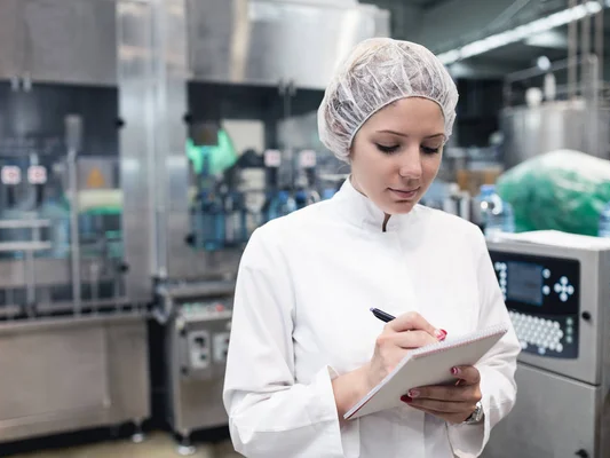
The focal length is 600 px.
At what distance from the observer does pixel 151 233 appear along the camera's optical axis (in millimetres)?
3168

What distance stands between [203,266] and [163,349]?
527 mm

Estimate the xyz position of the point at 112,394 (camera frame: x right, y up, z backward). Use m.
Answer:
(-0.95, -0.82, -2.96)

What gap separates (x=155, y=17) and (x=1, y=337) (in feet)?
5.67

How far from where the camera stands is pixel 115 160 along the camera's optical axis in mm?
3093

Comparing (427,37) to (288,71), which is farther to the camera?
(427,37)

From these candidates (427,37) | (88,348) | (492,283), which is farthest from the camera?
(427,37)

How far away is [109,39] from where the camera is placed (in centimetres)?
297

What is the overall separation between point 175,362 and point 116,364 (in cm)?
33

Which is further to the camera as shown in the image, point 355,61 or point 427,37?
point 427,37

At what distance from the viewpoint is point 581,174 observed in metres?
1.85

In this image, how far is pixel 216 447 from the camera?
2.95m

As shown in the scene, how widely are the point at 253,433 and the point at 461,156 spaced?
576cm

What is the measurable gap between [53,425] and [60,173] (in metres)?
1.21

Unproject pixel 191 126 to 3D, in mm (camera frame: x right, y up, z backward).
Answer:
(-571, 516, -3011)

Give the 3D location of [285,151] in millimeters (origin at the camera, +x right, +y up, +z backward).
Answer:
(-105, 415, -3212)

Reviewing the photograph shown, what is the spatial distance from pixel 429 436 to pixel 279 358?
0.30 m

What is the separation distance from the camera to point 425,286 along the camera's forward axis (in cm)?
104

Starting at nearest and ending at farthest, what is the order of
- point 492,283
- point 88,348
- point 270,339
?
point 270,339, point 492,283, point 88,348

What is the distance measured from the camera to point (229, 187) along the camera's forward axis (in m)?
3.10

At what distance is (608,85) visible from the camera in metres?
5.10

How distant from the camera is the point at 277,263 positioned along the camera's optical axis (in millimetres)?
975
